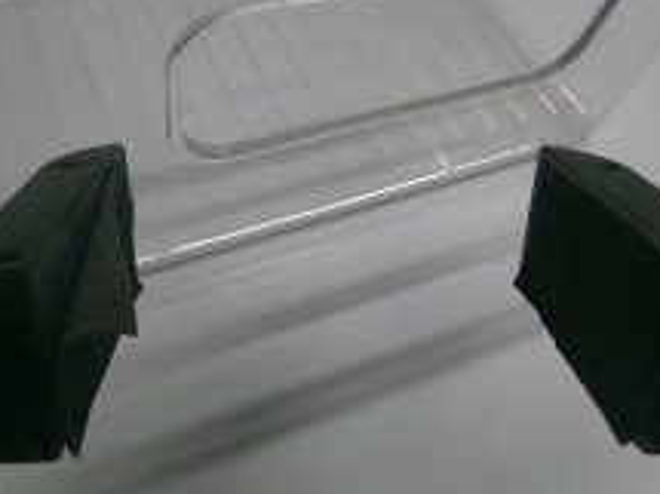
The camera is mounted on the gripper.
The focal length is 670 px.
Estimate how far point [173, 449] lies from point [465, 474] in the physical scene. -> ~5.9 centimetres
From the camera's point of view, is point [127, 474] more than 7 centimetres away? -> yes
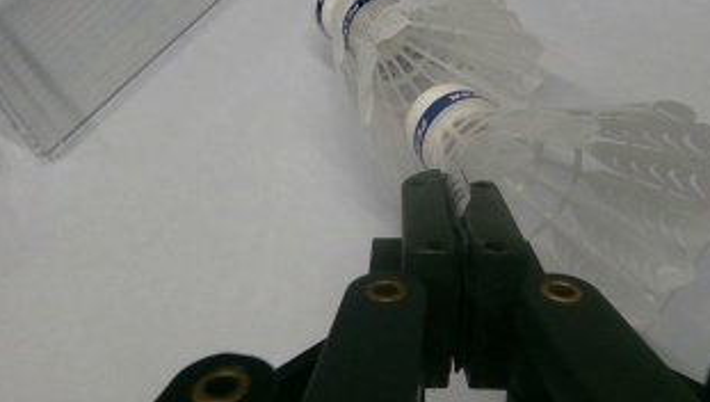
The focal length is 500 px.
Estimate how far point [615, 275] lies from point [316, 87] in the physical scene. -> ~14.3 centimetres
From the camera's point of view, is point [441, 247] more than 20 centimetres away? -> no
